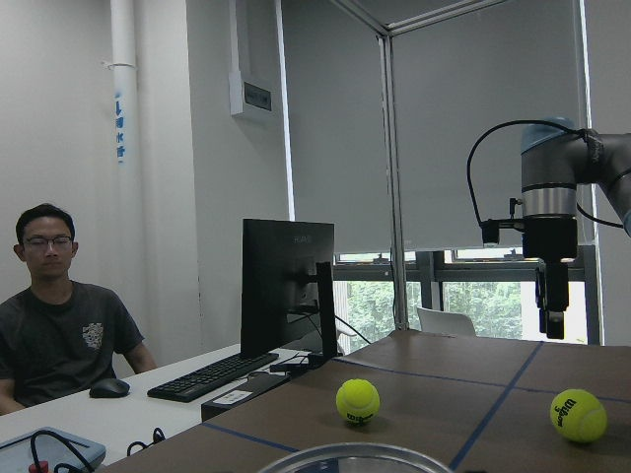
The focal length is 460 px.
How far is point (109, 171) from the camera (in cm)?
251.9
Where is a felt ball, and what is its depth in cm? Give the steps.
Pixel: (577, 413)
Edges: (578, 389), (578, 441)
Size in the image = 441 - 389 = 52 px
Real size: about 6.7 cm
Distance = focal length * real size / size in the image = 460 * 6.7 / 52 = 59.3 cm
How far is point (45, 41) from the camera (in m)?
2.286
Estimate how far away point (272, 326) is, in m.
1.105
